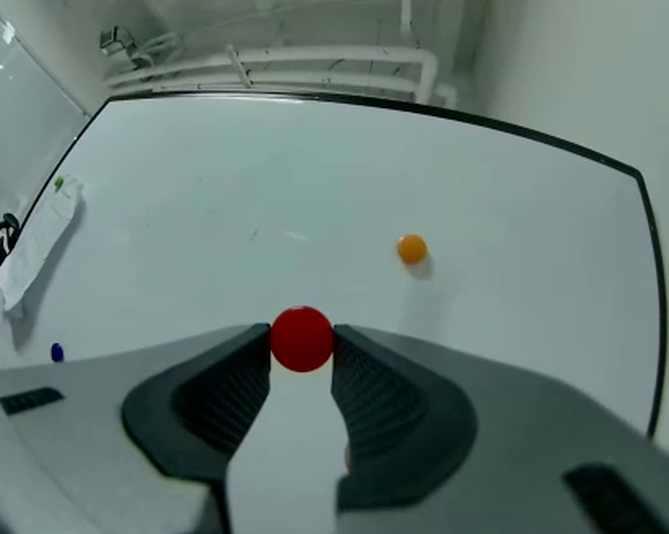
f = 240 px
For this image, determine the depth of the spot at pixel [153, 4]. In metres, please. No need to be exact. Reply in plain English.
That's 1.25 m.
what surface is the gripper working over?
A smooth white board with a dark edge, like a whiteboard.
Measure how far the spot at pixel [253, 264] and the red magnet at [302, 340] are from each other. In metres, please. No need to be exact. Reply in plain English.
0.16 m
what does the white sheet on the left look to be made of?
Paper, by the look of it
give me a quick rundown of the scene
The gripper is holding a round red piece between its two dark fingertips. Beyond it there's an orange round piece, a small blue one on the left, and a white sheet with a green spot near its top. White pipes run along the wall at the top of the view.
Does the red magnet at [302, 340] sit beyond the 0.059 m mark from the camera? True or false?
true
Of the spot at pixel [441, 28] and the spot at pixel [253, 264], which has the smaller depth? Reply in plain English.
Pretty sure it's the spot at pixel [253, 264].
